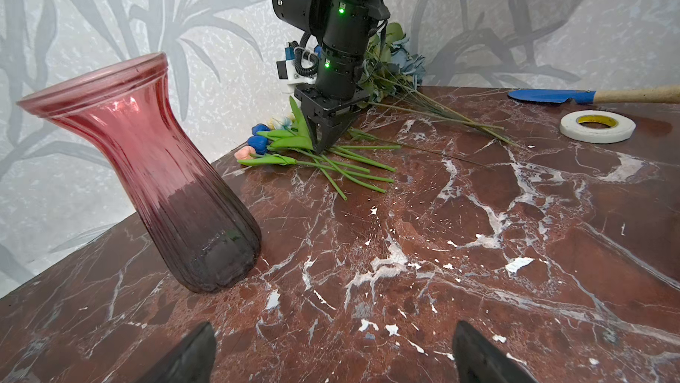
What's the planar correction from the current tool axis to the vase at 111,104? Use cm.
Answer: left: 15 cm, then up: 6 cm
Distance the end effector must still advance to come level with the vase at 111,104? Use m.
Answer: ~0.12 m
